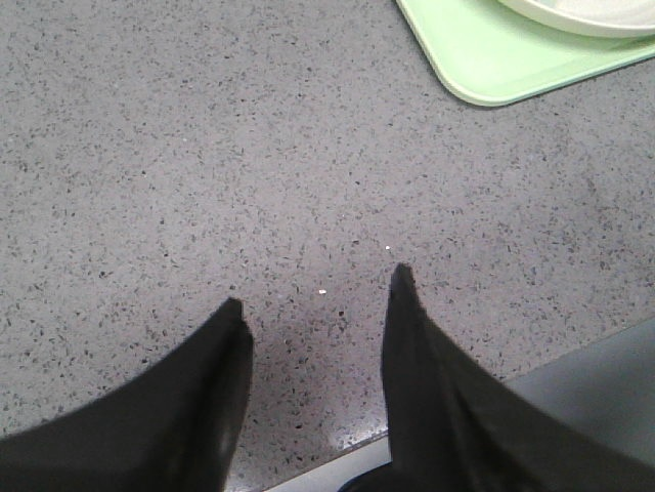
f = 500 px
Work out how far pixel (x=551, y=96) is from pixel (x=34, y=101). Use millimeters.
325 mm
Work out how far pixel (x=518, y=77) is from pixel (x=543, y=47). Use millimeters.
34 mm
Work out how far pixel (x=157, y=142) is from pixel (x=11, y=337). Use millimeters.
128 mm
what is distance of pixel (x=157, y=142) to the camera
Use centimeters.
29.9 cm
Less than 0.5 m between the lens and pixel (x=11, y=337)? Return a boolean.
true
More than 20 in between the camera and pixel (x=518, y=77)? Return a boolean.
false
